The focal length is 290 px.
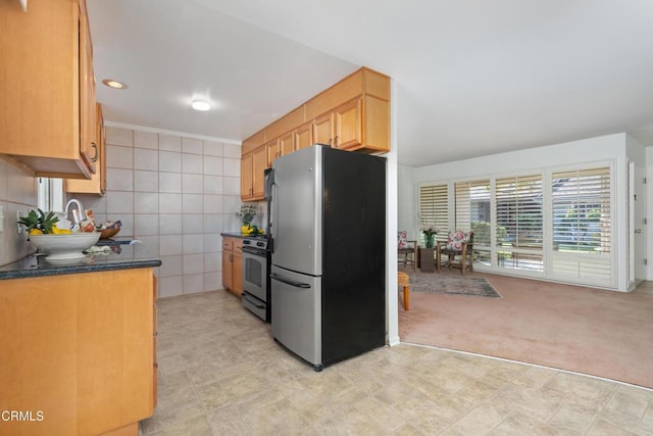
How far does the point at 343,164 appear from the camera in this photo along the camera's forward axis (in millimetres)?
2270

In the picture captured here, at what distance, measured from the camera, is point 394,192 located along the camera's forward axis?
2584mm

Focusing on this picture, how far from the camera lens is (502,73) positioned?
8.37ft

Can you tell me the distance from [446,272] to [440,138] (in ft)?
8.83

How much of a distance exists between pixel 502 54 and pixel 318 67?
143cm

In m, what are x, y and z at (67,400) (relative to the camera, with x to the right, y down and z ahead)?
(-1.14, 0.81, 1.29)

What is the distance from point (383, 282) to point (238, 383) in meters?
1.34

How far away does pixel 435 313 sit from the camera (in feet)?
11.0

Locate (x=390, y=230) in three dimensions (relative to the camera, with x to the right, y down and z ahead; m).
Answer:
(0.56, 0.11, 2.58)

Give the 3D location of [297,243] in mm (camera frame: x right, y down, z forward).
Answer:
(-230, 201, 2312)

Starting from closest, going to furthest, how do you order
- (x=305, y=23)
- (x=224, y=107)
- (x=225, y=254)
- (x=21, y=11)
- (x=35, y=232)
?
(x=21, y=11), (x=35, y=232), (x=305, y=23), (x=224, y=107), (x=225, y=254)

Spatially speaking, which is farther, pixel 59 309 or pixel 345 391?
pixel 345 391

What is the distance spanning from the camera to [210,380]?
2.04 m

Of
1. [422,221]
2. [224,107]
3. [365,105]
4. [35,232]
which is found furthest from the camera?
[422,221]

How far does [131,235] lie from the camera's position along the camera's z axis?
155 inches

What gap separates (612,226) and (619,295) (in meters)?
0.99

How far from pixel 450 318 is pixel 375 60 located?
2701 millimetres

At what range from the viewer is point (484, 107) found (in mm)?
3350

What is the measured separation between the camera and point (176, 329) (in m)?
2.97

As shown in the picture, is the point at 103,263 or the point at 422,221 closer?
the point at 103,263

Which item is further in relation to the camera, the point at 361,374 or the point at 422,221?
the point at 422,221

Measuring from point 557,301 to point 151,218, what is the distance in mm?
5576

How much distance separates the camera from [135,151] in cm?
393
